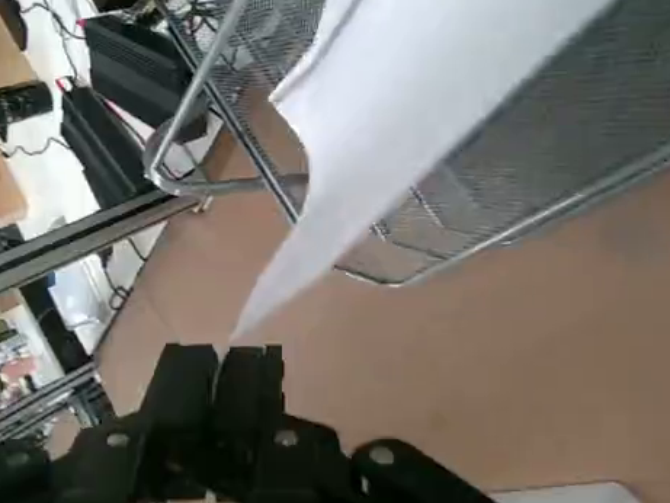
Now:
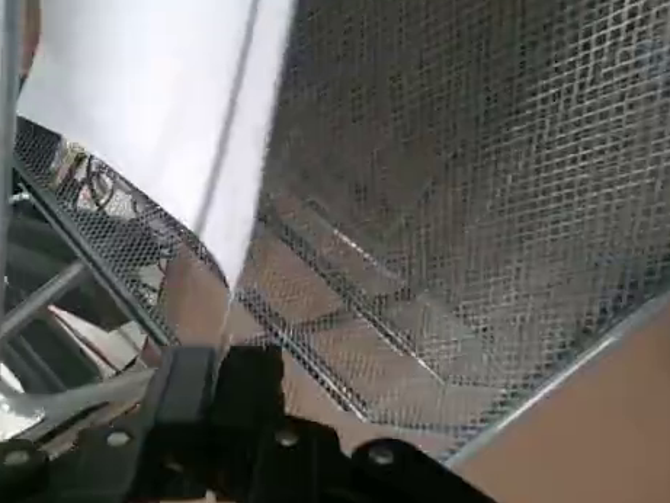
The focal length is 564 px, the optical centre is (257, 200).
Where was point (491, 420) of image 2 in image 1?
[467, 250]
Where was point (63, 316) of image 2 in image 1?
[131, 124]
